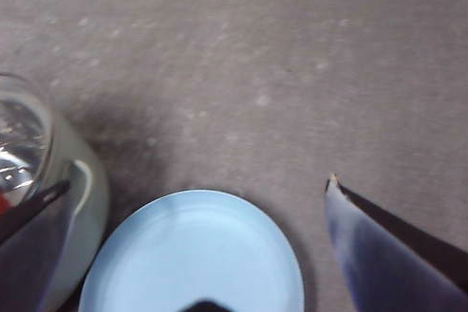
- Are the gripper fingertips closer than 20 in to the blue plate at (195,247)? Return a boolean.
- True
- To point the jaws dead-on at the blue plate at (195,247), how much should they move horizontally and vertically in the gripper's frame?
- 0.1 in to the left, 8.2 in down
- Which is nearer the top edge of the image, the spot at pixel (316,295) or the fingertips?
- The fingertips
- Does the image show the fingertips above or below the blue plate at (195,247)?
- Above
